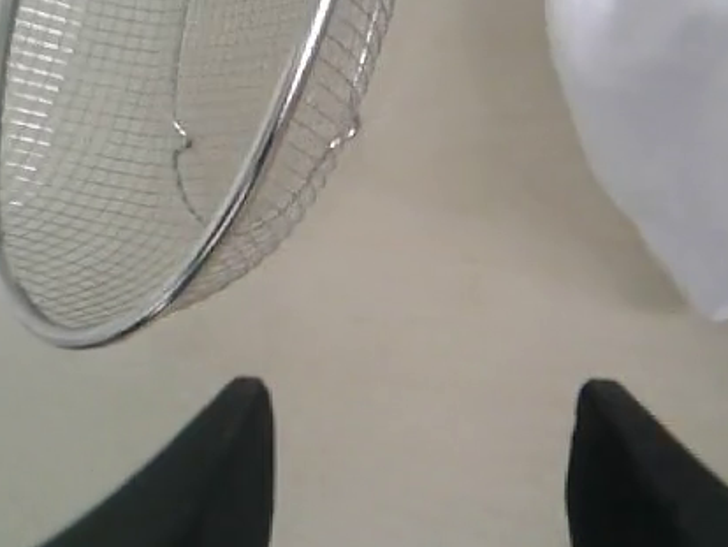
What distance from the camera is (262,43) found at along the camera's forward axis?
338 mm

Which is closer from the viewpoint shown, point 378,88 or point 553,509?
point 553,509

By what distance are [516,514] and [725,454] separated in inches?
2.27

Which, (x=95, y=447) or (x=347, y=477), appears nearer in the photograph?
(x=347, y=477)

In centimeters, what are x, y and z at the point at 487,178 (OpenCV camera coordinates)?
(3.6, -2.8, 25.0)

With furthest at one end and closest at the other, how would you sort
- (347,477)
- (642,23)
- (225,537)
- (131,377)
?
1. (131,377)
2. (347,477)
3. (642,23)
4. (225,537)

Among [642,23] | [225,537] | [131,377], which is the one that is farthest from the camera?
[131,377]

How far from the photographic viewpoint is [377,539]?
0.838 feet

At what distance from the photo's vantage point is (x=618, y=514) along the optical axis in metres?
0.097

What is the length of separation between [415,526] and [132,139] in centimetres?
21.2

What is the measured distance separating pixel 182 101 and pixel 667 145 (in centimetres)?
22.9

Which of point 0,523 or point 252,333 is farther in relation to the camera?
point 0,523

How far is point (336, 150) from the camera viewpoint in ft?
0.963

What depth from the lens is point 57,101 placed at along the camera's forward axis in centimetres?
36.6

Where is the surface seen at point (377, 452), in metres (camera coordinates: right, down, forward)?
(0.004, 0.053, 0.261)

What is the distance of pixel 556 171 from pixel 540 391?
0.059 m

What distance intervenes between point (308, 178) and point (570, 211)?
0.334 feet

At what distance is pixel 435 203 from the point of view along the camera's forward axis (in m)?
0.262

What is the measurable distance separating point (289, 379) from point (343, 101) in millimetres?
95

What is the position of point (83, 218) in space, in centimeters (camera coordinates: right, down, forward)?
(-11.0, -2.2, 35.2)

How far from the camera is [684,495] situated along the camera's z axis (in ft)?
0.286

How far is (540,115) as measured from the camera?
0.240m

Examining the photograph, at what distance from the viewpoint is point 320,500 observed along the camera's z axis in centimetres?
27.5
